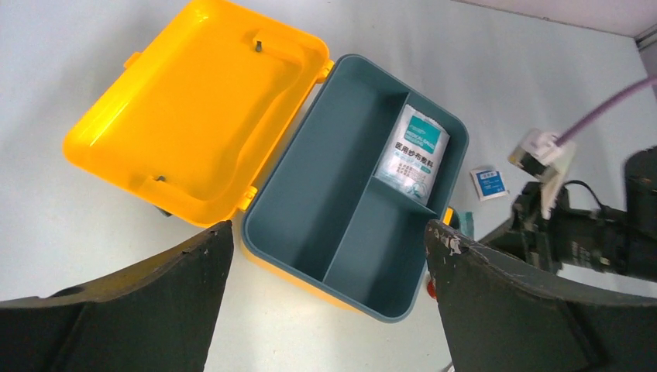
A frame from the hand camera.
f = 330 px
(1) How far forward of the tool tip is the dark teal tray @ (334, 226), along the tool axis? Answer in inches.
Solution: ~3.2 inches.
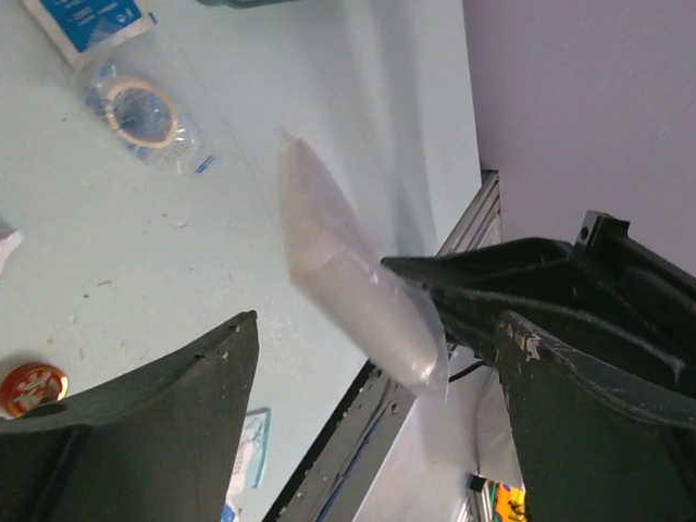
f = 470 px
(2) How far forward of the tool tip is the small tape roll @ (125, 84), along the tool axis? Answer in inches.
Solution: ~5.0 inches.
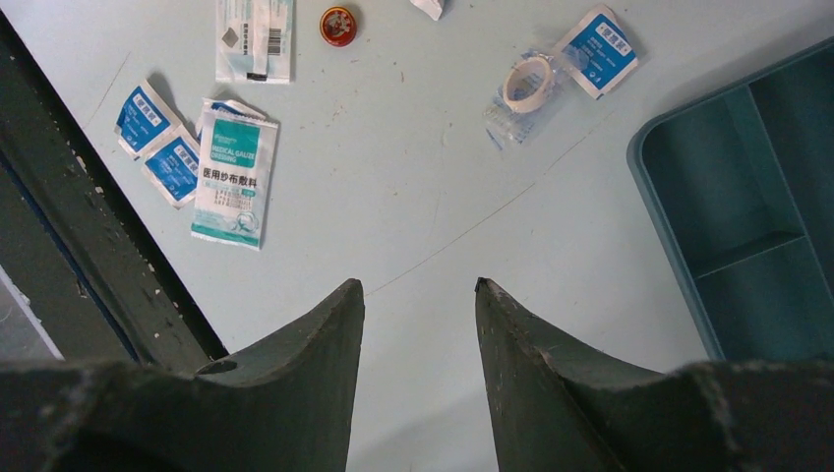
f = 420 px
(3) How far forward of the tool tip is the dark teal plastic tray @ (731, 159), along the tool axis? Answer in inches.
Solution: ~5.5 inches.
